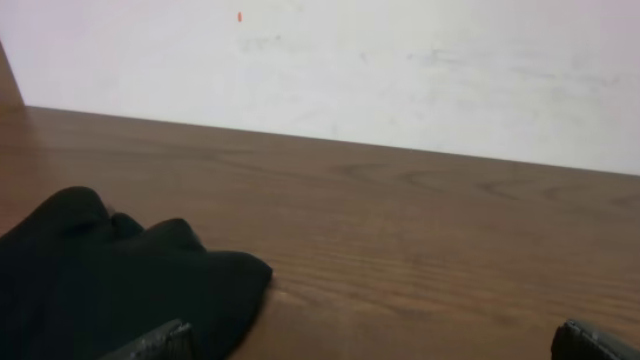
The side offset from the fingertips to the dark cloth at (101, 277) works out to 18 centimeters to the left.
The approach-axis offset between the TCP and the dark cloth is 14 centimeters.
